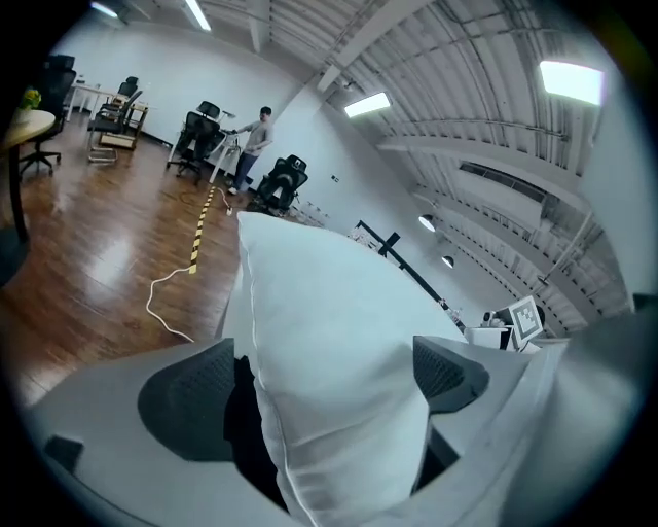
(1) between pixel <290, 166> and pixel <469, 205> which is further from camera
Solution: Pixel <469, 205>
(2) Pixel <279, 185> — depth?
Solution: 2.20 metres
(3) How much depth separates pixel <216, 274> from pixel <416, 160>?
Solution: 1.92 metres
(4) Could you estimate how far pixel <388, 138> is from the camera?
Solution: 3.04 metres
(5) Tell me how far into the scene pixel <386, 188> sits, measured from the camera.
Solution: 4.16 metres
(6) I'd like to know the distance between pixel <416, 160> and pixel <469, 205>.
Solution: 1.66 metres
